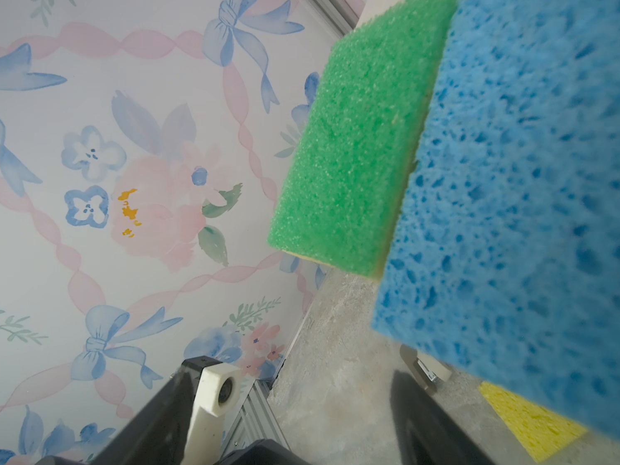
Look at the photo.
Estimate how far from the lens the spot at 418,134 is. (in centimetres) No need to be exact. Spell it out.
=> Ten centimetres.
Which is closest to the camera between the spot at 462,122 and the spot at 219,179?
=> The spot at 462,122.
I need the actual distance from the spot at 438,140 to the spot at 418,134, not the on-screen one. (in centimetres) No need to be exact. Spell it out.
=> One centimetre.
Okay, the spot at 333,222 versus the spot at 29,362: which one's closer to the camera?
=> The spot at 333,222.
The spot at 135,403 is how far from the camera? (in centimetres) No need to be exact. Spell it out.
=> Fifty-three centimetres.
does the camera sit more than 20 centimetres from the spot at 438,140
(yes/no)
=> No.
